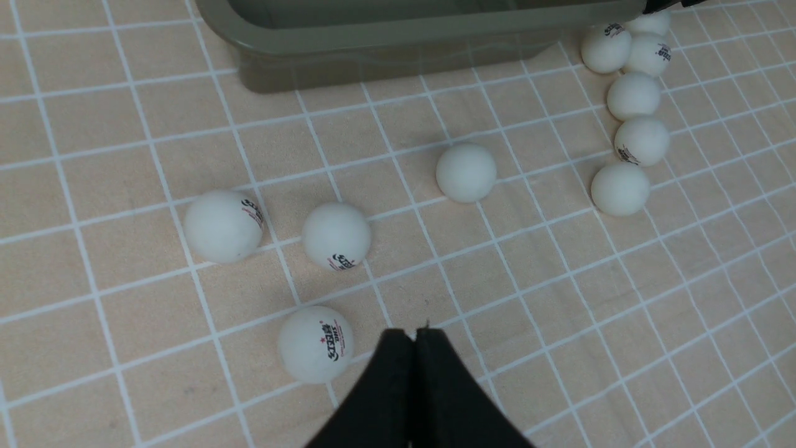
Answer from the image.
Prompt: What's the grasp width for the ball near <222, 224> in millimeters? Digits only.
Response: 40

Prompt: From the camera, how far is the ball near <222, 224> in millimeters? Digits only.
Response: 289

